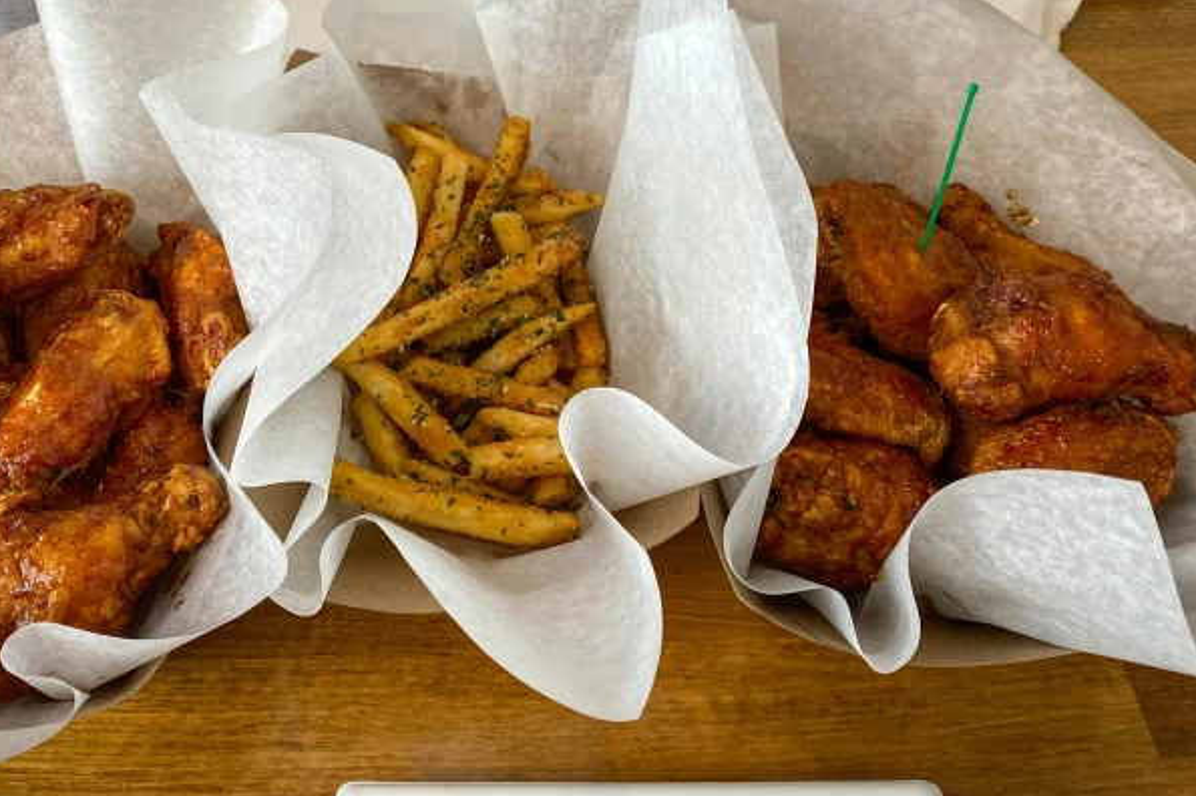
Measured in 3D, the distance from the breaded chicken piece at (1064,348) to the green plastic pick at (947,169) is 7.5 cm.
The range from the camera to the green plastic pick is 55.4 cm.
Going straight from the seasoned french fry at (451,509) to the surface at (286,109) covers 16.8 cm.
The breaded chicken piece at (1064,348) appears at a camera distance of 52.4 cm.
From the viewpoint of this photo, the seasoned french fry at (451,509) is 51.5 cm away.
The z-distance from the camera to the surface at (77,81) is 57.3 cm.
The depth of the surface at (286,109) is 58.3 cm.
